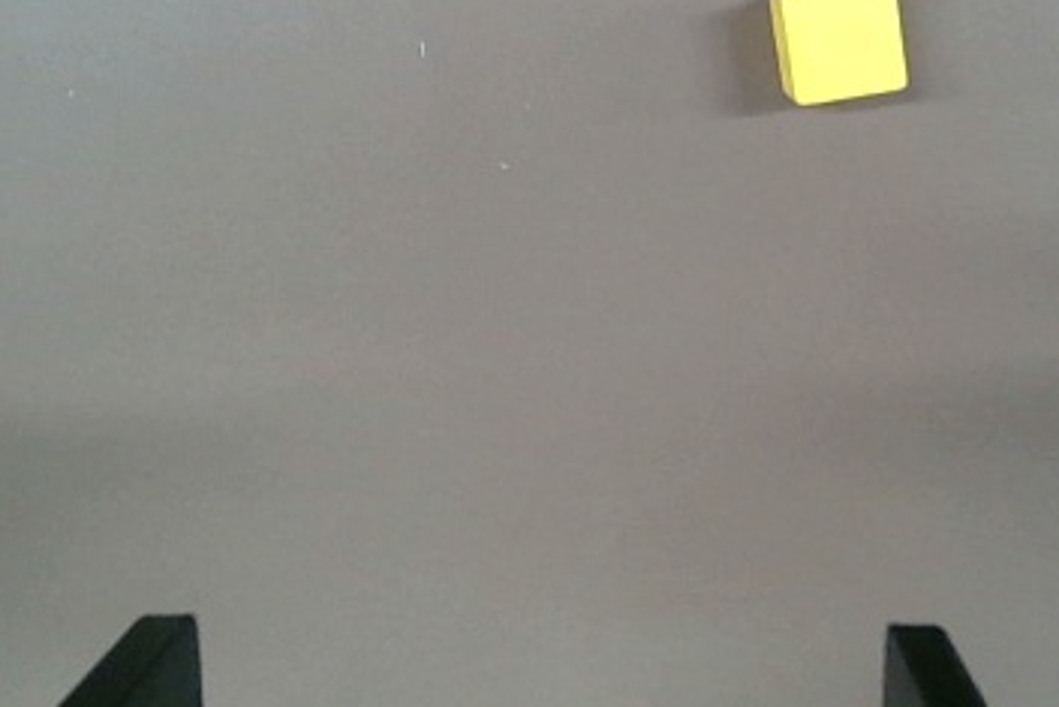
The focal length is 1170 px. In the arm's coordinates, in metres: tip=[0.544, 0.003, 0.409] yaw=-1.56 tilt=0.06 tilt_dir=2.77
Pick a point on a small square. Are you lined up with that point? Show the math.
Small square: pixel (834, 43)
Where the gripper would land: (619, 204)
Gap right in the image ≈ 0.095 m
Gap up in the image ≈ 0.078 m
Image right, in the arm's axes = (cos(yaw), sin(yaw)) = (cos(-1.56), sin(-1.56)) = (0.011, -1.000)
Image up, in the arm's axes = (-sin(yaw), cos(yaw)) = (1.000, 0.011)
Move = gap right * image right + gap up * image up = 0.095 * (0.011, -1.000) + 0.078 * (1.000, 0.011) = (0.079, -0.094) m
New position = tip + move = (0.544, 0.003) + (0.079, -0.094) = (0.623, -0.091) m
Length of the move = sqrt(0.079^2 + (-0.094)^2) = 0.123 m
Lined up (within 0.02 m)? 0.123 >= 0.02, so no
